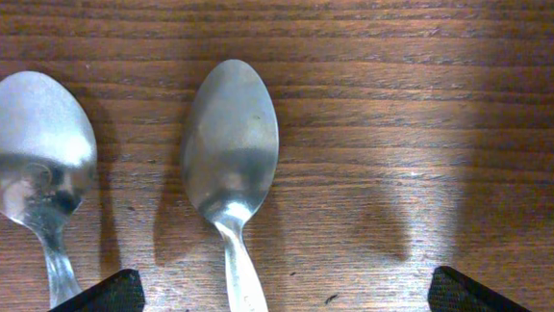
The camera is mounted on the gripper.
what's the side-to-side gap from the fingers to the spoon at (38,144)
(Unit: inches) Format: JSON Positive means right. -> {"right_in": -2.6}
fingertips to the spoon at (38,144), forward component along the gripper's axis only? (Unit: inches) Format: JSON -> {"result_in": 0.2}
